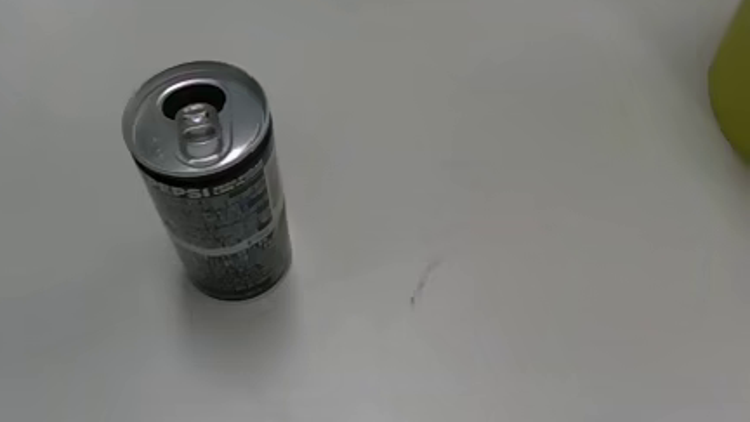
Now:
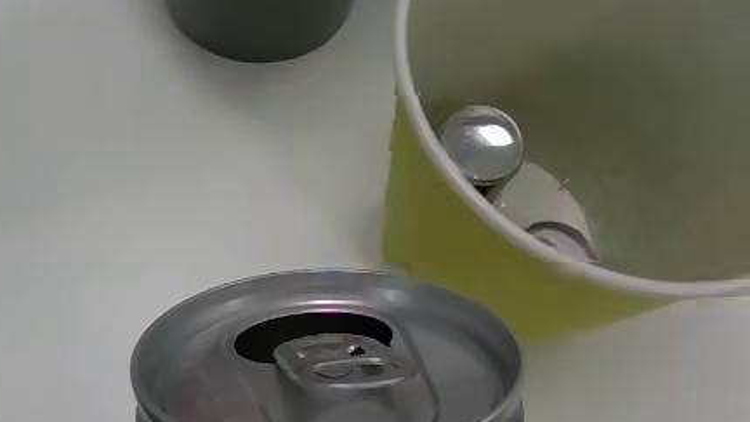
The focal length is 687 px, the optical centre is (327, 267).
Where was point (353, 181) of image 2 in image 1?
[683, 11]
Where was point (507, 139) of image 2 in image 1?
out of view
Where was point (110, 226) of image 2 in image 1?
out of view
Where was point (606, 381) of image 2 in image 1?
out of view
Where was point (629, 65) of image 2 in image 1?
out of view
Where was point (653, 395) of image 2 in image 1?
out of view
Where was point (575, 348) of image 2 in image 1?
out of view
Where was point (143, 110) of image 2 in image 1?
out of view
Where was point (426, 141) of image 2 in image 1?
out of view
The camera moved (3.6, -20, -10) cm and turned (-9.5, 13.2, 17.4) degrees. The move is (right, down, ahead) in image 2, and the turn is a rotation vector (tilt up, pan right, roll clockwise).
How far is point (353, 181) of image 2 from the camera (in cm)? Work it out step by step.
Match in image 1: (683, 11)
Lens distortion: small
With the camera's turn undone = (683, 11) rotated by (9.5, -13.2, -17.4) degrees = (417, -177)
Parallax in y = -177 - 181 = -358 px
Pixels from centre = -177 - 267 = -444 px
Depth = (focal length · move down - pixels from centre · move ahead) / parallax = (687 · (-20) - (-444) · (-10)) / (-358) = (-13740 - 4440) / (-358) = -18180 / (-358) = 50.8 cm
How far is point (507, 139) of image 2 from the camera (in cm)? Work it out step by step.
Match in image 1: out of view, so can't triangulate
Estimated depth ≈ 39.1 cm
